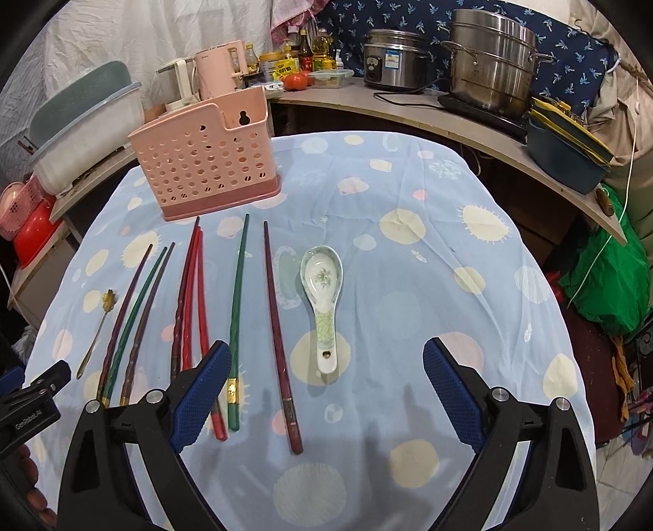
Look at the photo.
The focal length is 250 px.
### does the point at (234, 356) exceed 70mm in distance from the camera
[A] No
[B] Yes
B

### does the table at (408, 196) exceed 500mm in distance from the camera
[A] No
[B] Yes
A

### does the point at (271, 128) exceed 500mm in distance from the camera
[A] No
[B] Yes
B

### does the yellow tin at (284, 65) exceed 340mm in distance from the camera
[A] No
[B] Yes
B

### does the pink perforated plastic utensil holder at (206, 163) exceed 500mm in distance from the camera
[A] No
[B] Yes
A

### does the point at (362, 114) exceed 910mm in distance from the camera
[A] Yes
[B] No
B

